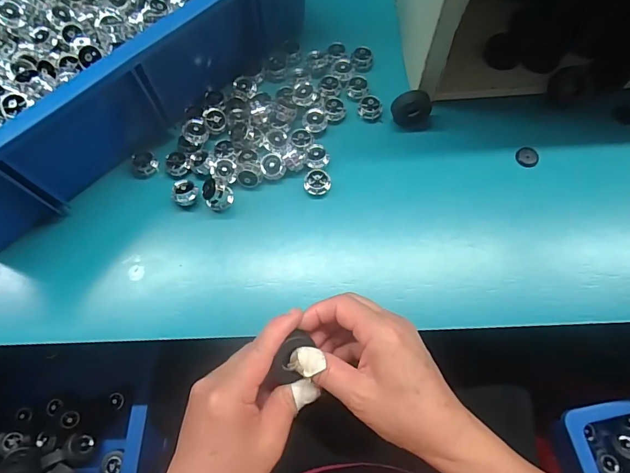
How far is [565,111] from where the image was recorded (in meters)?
0.435

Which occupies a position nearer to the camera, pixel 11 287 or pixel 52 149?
pixel 52 149

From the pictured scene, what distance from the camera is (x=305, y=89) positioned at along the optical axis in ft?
1.349

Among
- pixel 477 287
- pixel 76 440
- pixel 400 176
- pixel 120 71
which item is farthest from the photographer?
pixel 76 440

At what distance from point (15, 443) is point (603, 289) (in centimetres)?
68.2

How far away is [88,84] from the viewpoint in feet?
1.007

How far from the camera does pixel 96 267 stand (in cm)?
37.3

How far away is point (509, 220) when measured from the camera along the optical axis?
1.255 ft

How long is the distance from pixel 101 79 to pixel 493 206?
355 mm

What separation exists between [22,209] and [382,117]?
1.146ft

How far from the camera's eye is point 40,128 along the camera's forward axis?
299 millimetres

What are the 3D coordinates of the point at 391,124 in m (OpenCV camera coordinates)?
(0.081, -0.117, 0.427)

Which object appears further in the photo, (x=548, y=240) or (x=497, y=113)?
(x=497, y=113)

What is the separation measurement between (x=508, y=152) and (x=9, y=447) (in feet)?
2.235

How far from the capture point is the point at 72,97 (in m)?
0.303

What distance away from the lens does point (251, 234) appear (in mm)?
377

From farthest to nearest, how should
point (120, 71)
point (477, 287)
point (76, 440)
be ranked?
point (76, 440)
point (477, 287)
point (120, 71)

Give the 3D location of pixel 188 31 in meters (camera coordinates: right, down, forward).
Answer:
(-0.110, -0.177, 0.350)

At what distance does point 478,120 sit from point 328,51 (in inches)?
7.01

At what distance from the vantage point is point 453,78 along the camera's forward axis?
0.432 metres

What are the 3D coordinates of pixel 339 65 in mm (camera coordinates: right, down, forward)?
(27, -185, 440)

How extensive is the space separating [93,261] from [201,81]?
208 mm
